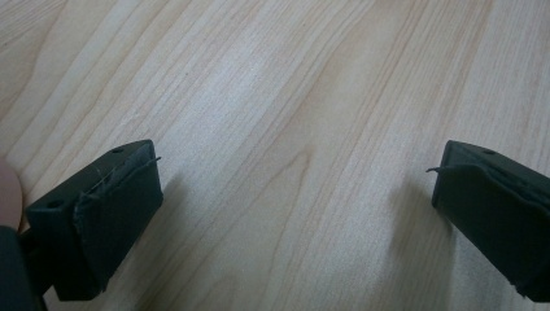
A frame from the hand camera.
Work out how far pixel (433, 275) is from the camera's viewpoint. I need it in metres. 0.088 m
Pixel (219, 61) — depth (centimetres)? 11.9 cm
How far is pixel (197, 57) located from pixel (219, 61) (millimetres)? 10 mm
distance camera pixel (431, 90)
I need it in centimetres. 11.5 cm
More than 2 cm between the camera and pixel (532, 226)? Yes
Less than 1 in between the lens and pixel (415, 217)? No
